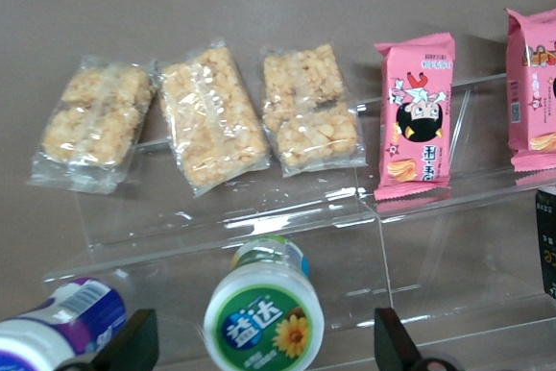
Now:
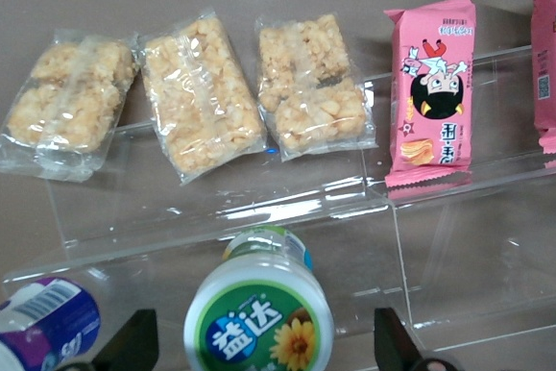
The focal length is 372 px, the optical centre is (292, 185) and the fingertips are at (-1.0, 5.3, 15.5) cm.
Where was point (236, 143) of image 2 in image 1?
[243, 161]
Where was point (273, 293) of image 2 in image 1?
[275, 294]
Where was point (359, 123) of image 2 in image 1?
[351, 144]
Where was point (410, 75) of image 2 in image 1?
[396, 103]
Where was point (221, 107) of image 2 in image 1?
[229, 128]
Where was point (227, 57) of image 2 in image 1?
[235, 83]
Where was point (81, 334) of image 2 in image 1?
[111, 327]
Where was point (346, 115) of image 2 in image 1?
[340, 138]
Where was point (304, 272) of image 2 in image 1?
[301, 278]
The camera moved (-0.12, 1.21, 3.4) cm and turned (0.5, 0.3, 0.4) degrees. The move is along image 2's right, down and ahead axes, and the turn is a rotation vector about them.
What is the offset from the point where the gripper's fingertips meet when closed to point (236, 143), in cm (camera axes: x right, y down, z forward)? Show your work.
Match in image 1: (243, 161)
Lens distortion: small
With the camera's turn undone = (243, 161) rotated by (-0.5, -0.3, -0.4) degrees = (241, 165)
Shift in y = 165 - 143 = 22 px
Pixels from centre = 165 - 185 = -20 px
Depth = (focal length * move down - pixels from centre * move ahead) / shift = (372 * 1.21 - (-20) * 3.4) / 22 = (450.12 - (-68)) / 22 = 518.12 / 22 = 23.6 cm
Right of the camera = (x - centre x) * depth / focal length = (236 - 292) * 23.6 / 372 = -3.6 cm
Down from the camera = (y - centre y) * depth / focal length = (143 - 185) * 23.6 / 372 = -2.7 cm
From the fingertips = (right, down, depth) - fingertips = (-3.6, -2.7, 23.6) - (-1.0, 5.3, 15.5) = (-2.6, -8.0, 8.1) cm
Between the fingers? no
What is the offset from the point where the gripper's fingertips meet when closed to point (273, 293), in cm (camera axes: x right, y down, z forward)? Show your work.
Match in image 1: (275, 294)
Lens distortion: small
With the camera's turn undone = (275, 294) rotated by (-0.5, -0.3, -0.4) degrees = (274, 298)
Shift in y = 298 - 293 = 5 px, too small to triangulate
Estimated depth ~ 13.2 cm
Right of the camera = (x - centre x) * depth / focal length = (273 - 292) * 13.2 / 372 = -0.7 cm
Down from the camera = (y - centre y) * depth / focal length = (293 - 185) * 13.2 / 372 = 3.8 cm
From the fingertips = (right, down, depth) - fingertips = (-0.7, 3.8, 13.2) - (-1.0, 5.3, 15.5) = (0.3, -1.5, -2.3) cm
Between the fingers? maybe
